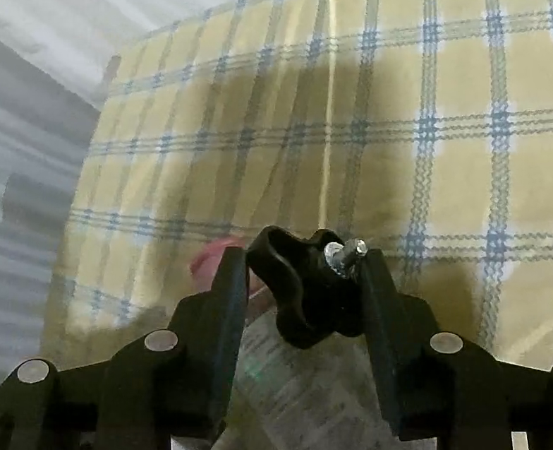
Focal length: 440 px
What's the range from the camera to pixel x=472, y=87? Answer: roughly 0.15 m
Can you see whether pixel x=269, y=424 or pixel x=411, y=373 is farther from the camera? Answer: pixel x=269, y=424
Is distance camera to pixel x=453, y=107 smaller than 0.078 m? (yes/no) Answer: no
Camera-to-pixel x=145, y=240 range? Answer: roughly 0.22 m
How much more depth does pixel x=26, y=286 have than pixel x=248, y=83? Answer: roughly 0.22 m
